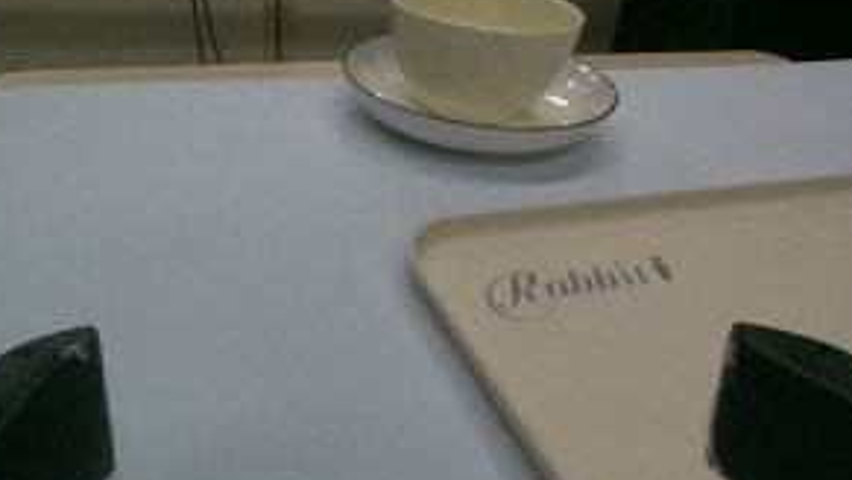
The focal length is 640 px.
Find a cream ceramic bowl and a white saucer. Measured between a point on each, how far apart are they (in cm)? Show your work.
Cream ceramic bowl: pixel (484, 36), depth ~ 35.4 cm
White saucer: pixel (528, 136), depth ~ 36.1 cm
Difference in the image plane ~ 6.0 cm
Depth difference = 36.1 - 35.4 = 0.7 cm
Straight-line distance = sqrt(difference in the image plane**2 + depth difference**2) = sqrt(6.0**2 + 0.7**2) = 6.0 cm
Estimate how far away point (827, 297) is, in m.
0.301
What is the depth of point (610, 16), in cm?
171.0
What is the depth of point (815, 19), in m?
0.992
